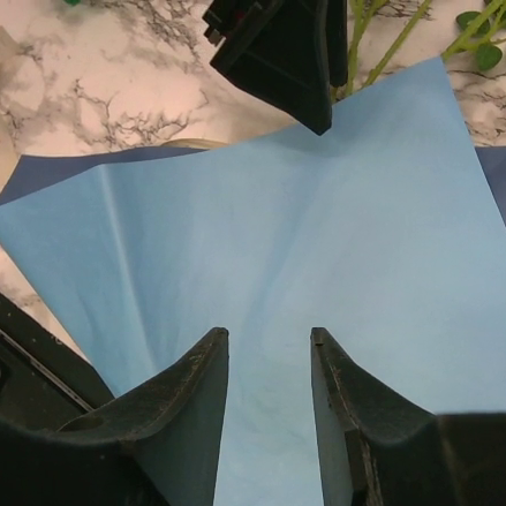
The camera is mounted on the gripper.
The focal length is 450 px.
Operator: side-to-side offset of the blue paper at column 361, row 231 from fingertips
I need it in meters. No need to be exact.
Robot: 0.06 meters right
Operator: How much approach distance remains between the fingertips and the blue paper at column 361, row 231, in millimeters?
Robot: 160 millimeters
